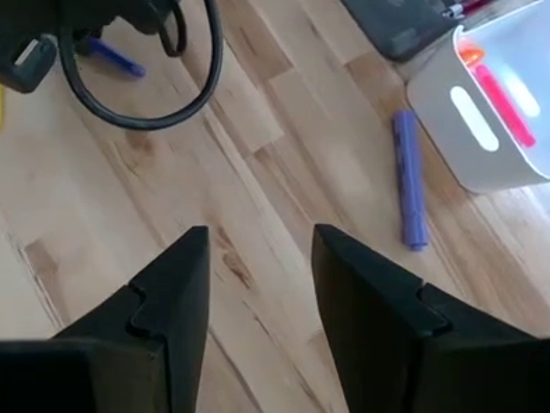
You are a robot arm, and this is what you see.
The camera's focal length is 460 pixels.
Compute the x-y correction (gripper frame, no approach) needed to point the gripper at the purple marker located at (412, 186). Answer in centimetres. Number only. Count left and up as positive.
-14.9, -9.6
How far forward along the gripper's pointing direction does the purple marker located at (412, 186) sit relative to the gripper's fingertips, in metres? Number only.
0.255
